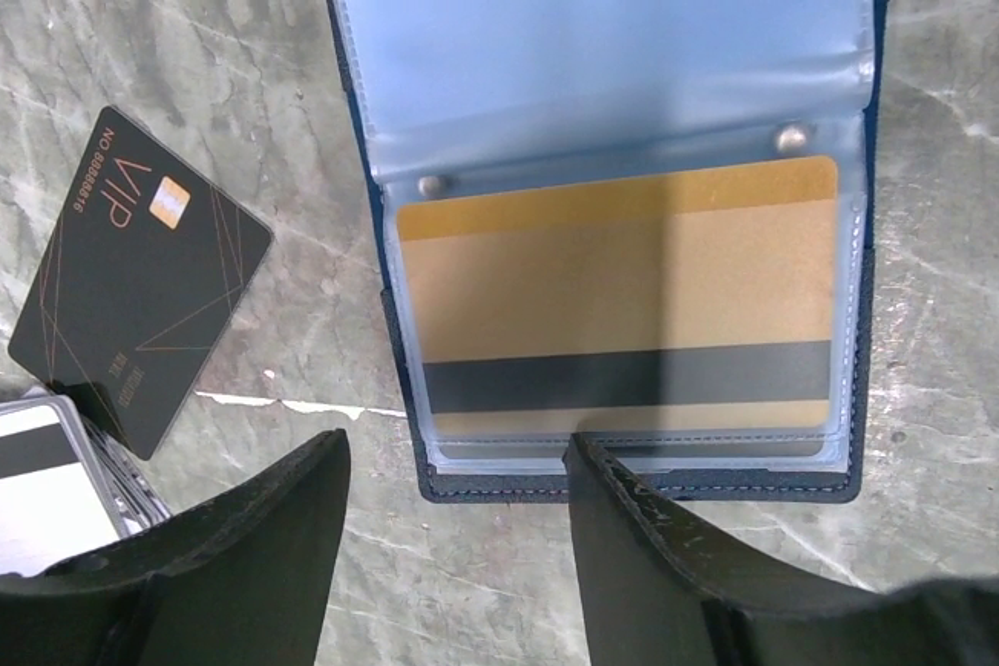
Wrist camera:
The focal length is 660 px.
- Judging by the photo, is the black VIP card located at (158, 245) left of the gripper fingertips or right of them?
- Left
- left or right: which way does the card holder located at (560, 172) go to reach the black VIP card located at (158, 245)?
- Left
